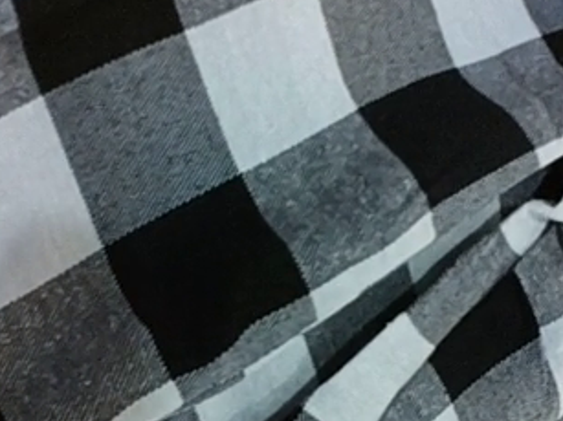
**How far into the scene is the spot at pixel <340, 299>, counting from the camera? (Unit: cm) Format: JSON**
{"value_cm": 15.6}

**Find which of the spot at pixel <508, 28> and the spot at pixel <292, 205> lies farther from the camera. Format: JSON**
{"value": "spot at pixel <508, 28>"}

**The spot at pixel <549, 357> is less than 8 centimeters from camera, true? Format: JSON**
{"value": false}

